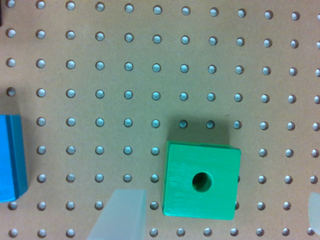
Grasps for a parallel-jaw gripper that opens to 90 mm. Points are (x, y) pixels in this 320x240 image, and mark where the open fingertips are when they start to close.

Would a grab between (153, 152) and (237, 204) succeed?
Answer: Yes

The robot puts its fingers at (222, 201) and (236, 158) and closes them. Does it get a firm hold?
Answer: No

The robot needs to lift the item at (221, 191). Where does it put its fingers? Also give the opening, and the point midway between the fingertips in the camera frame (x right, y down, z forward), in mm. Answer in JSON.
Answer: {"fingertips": [[150, 172], [241, 179]], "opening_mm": 83, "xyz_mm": [32, 51, 277]}

